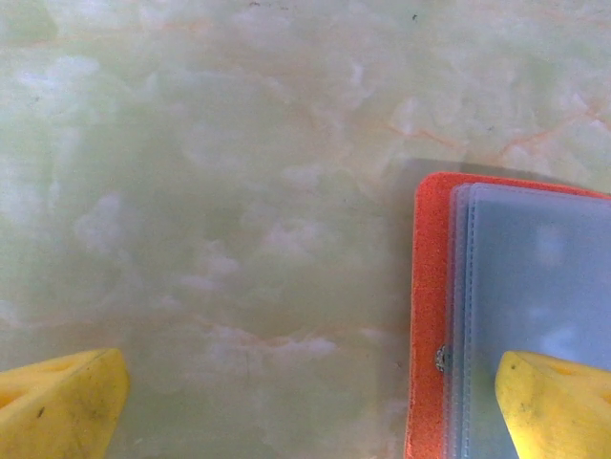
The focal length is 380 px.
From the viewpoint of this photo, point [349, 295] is 4.3 in away.
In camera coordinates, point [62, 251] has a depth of 3.7 in.
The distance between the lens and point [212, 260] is 4.0 in.
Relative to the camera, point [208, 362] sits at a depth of 3.9 in.
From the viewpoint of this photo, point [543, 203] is 4.1 in away.
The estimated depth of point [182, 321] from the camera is 3.9 in.
